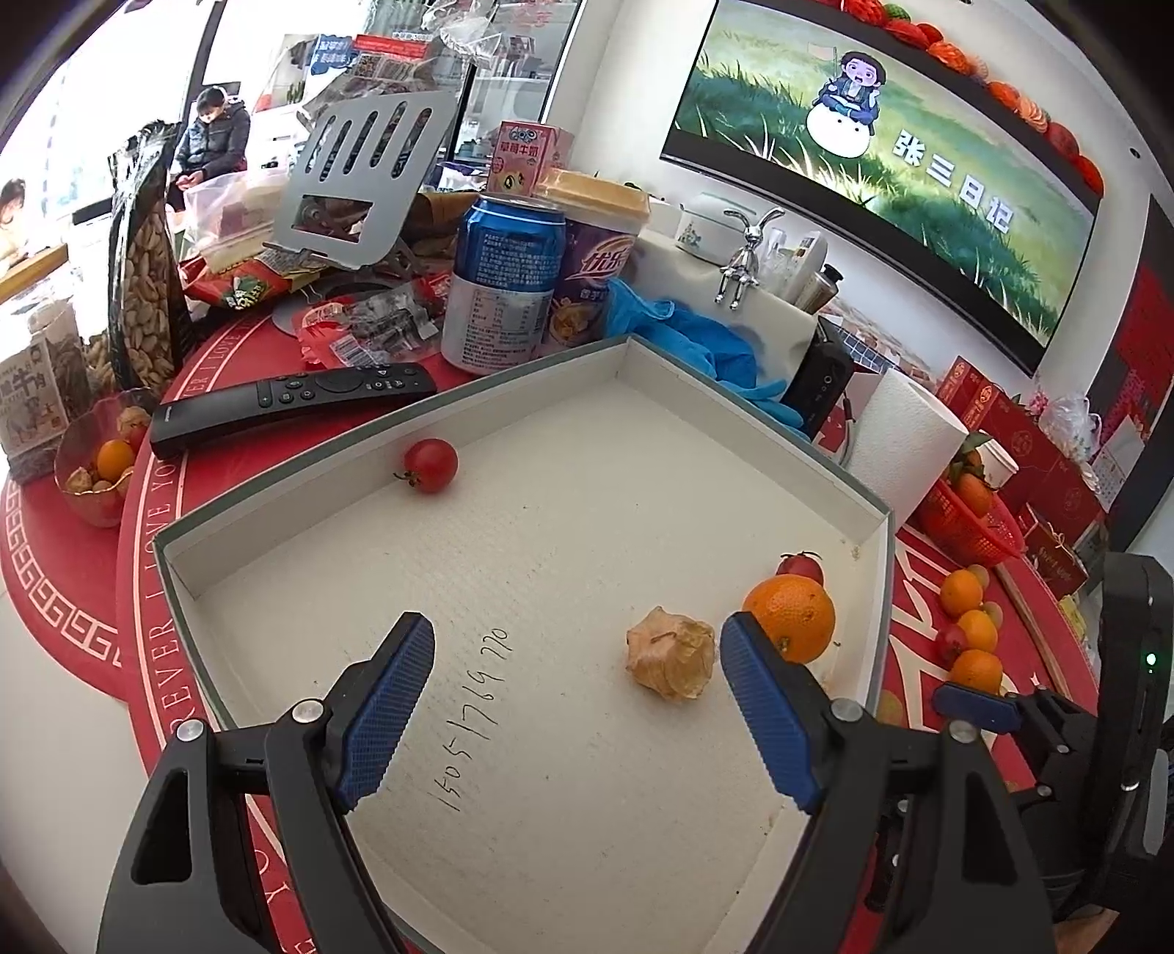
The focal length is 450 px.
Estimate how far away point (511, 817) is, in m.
0.10
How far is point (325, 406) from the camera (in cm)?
19.2
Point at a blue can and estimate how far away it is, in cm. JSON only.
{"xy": [511, 243], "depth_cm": 21.0}
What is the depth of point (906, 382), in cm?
24.3
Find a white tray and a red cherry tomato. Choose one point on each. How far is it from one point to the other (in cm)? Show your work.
White tray: at (621, 820), depth ≈ 10.8 cm
Red cherry tomato: at (430, 461), depth ≈ 16.9 cm
Gap in the image plane ≈ 13.0 cm
Depth gap = 16.9 - 10.8 = 6.1 cm
Straight-line distance = √(gap in the image plane² + depth gap²) = √(13.0² + 6.1²) = 14.4 cm
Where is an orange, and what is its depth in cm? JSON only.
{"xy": [792, 607], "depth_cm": 14.4}
